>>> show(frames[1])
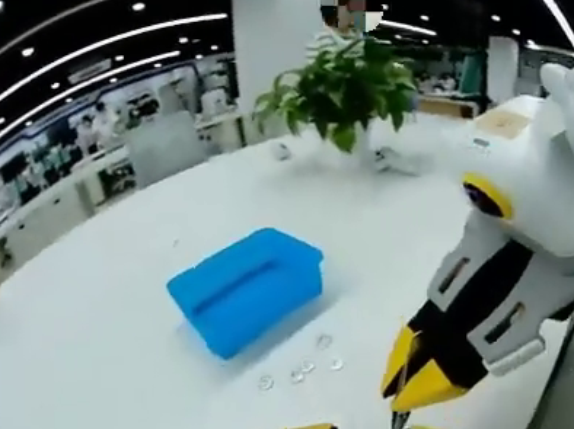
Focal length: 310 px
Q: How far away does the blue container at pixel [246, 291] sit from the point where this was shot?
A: 39.2 centimetres.
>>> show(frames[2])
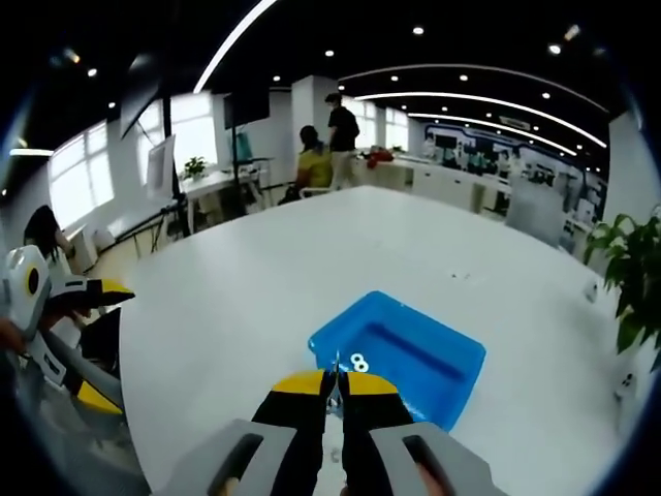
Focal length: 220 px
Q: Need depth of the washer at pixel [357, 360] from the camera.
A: 24.9 centimetres.
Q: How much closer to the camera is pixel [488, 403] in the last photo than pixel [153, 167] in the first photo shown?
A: 141.6 centimetres.
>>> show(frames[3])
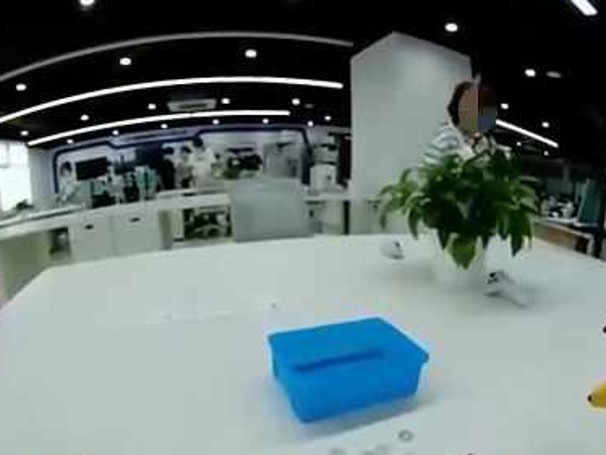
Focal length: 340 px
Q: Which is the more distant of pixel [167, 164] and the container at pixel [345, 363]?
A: Pixel [167, 164].
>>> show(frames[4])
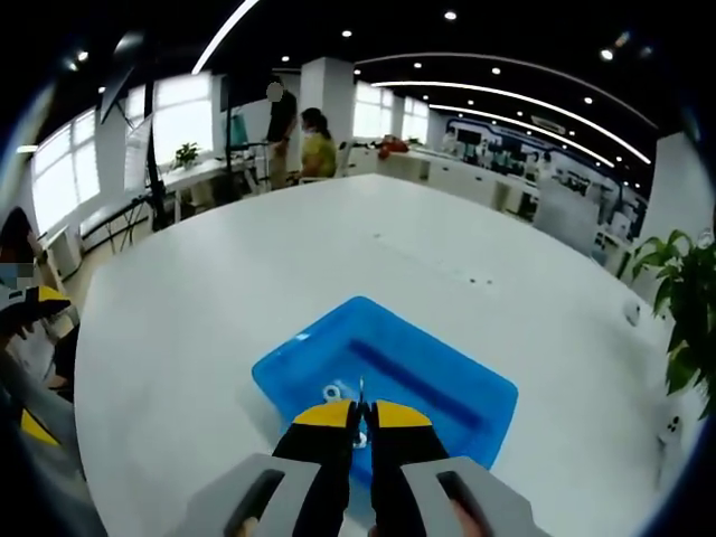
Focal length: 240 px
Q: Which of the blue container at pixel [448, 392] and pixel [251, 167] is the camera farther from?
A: Pixel [251, 167].
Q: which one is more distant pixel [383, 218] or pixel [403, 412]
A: Pixel [383, 218].
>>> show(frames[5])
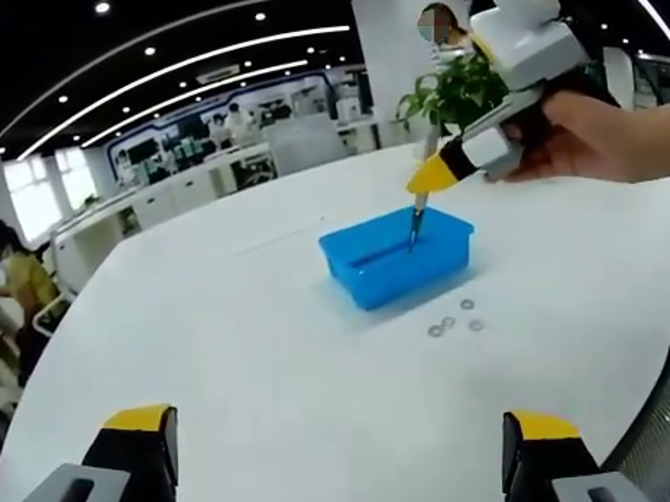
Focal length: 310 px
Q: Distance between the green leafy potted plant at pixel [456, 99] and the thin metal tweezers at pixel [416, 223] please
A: 54.4 centimetres.
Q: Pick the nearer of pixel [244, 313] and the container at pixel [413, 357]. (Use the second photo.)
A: The container at pixel [413, 357].
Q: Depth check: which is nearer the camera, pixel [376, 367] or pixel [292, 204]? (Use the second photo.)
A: Pixel [376, 367].
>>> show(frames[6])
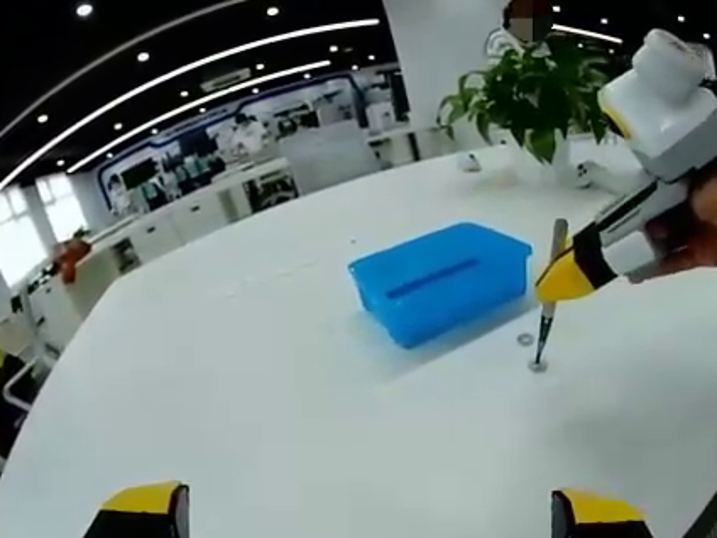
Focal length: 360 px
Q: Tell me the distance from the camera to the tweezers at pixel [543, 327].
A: 24.2 centimetres.
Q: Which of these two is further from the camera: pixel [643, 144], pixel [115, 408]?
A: Pixel [115, 408].
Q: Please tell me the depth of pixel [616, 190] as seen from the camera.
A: 57.2 centimetres.
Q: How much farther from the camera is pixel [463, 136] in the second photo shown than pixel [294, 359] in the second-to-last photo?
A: 399.2 centimetres.
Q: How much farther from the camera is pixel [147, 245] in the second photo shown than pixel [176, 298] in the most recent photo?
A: 181.8 centimetres.
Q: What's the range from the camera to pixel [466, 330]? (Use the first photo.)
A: 12.7 centimetres.
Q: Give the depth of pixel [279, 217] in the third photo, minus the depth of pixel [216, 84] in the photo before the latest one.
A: -257.5 centimetres.
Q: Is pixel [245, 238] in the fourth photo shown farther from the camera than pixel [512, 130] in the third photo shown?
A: Nope.
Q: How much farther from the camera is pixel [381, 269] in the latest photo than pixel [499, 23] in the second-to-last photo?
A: 27.3 centimetres.
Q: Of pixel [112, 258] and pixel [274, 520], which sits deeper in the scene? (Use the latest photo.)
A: Pixel [112, 258].
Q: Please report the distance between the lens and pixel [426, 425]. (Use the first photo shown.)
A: 18.5 centimetres.
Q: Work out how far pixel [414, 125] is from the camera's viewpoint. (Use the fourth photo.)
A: 510.7 centimetres.
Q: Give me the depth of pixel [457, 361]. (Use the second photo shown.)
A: 21.4 centimetres.
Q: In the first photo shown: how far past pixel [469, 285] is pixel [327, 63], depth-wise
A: 53.0 centimetres.
